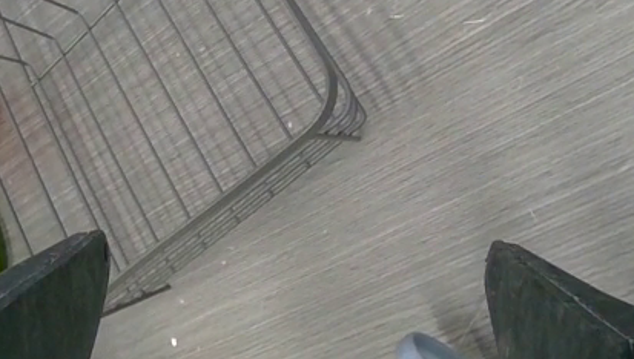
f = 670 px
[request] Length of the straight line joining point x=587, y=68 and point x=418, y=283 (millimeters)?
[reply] approx. 151 mm
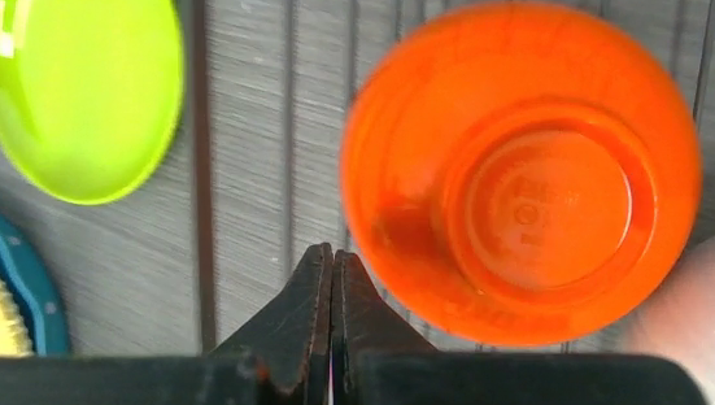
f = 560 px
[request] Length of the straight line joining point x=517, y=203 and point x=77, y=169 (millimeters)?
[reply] approx. 256 mm
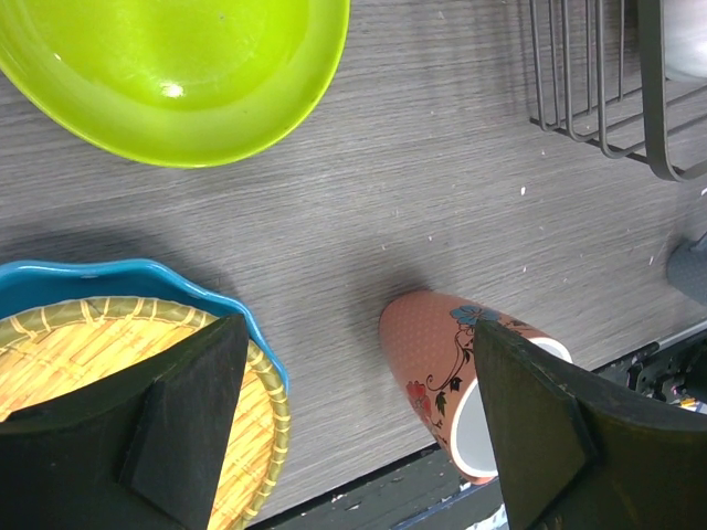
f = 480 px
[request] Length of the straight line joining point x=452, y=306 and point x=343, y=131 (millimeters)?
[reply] approx. 115 mm
